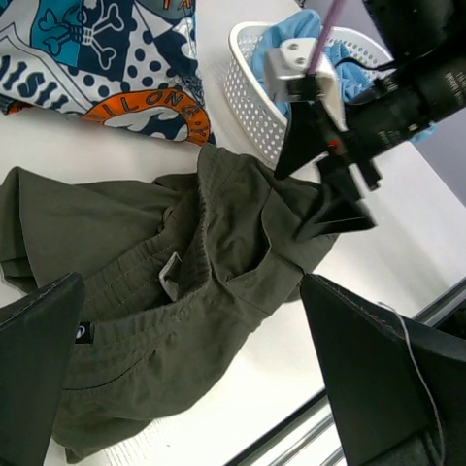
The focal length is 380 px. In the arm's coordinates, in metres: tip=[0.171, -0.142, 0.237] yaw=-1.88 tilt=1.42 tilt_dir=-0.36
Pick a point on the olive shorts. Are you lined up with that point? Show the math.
Olive shorts: pixel (180, 282)
Going straight down, the gripper lands at: (126, 360)
Error right in the picture ≈ 0.049 m
Error up in the picture ≈ 0.085 m
Picture right, in the arm's axes = (cos(yaw), sin(yaw)) = (cos(-1.88), sin(-1.88)) = (-0.304, -0.953)
Picture up, in the arm's axes = (-sin(yaw), cos(yaw)) = (0.953, -0.304)
Move = error right × picture right + error up × picture up = 0.049 × (-0.304, -0.953) + 0.085 × (0.953, -0.304) = (0.066, -0.073) m
New position = tip + move = (0.171, -0.142) + (0.066, -0.073) = (0.237, -0.215) m
Length of the move = √(0.066² + (-0.073)²) = 0.098 m
Lined up (within 0.02 m)? 0.098 ≥ 0.02, so no
